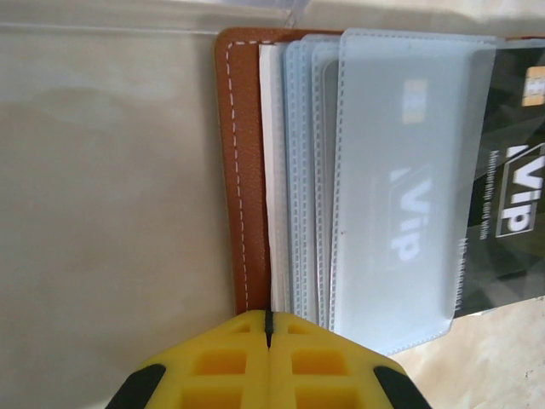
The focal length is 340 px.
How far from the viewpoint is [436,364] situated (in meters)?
0.146

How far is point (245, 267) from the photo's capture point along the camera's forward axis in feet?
0.282

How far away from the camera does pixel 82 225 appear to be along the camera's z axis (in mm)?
72

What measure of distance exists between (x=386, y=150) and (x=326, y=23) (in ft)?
0.116

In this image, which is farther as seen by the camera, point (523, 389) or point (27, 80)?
point (523, 389)

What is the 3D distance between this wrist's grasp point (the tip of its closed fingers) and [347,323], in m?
0.023

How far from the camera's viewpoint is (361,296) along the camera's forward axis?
0.317 feet

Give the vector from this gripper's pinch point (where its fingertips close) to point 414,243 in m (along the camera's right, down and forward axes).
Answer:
(0.043, -0.024, 0.006)

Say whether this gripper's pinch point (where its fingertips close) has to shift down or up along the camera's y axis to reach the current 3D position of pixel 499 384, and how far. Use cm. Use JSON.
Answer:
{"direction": "down", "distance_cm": 6.1}

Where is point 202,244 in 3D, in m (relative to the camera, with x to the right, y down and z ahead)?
(-0.016, 0.009, 0.084)

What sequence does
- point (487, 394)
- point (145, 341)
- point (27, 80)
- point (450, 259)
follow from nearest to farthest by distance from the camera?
point (27, 80), point (145, 341), point (450, 259), point (487, 394)

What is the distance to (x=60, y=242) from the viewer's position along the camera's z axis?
0.071 metres

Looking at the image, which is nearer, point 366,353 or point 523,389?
point 366,353

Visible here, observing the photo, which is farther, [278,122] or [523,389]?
[523,389]

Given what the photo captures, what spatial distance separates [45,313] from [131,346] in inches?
0.85

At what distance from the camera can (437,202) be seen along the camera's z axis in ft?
0.325

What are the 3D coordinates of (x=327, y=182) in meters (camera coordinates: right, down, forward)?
(0.015, -0.006, 0.081)

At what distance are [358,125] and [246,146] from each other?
0.028 meters

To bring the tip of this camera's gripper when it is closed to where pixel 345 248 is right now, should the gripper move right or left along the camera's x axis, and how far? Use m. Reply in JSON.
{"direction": "right", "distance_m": 0.020}

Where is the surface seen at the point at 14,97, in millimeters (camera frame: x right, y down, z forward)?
(-47, -20, 61)

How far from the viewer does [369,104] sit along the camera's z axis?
0.263ft

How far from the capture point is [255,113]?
0.243ft

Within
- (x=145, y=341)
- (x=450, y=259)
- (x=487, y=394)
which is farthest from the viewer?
(x=487, y=394)

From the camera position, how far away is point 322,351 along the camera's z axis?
7.1 centimetres

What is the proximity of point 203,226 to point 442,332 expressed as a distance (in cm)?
9.5
